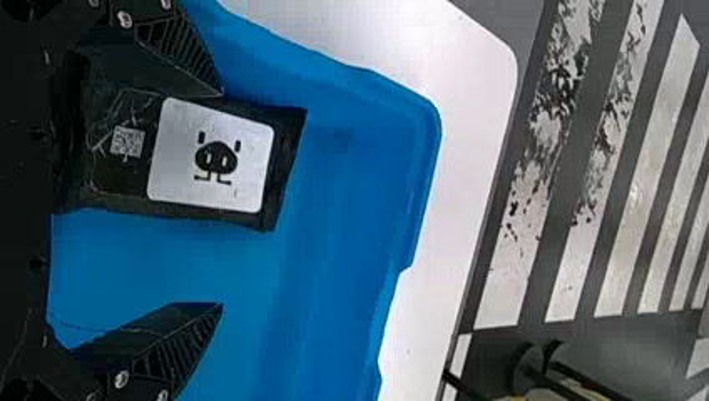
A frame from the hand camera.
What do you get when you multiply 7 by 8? Multiplying 7 by 8 gives 56.
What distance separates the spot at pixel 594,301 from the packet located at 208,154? 3.13 m or so.
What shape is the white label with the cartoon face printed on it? It is a square with rounded corners.
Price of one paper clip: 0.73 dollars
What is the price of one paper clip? One paper clip costs 0.73 dollars.
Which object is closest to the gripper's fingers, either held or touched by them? A black packet
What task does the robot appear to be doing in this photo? Picking or placing a packet
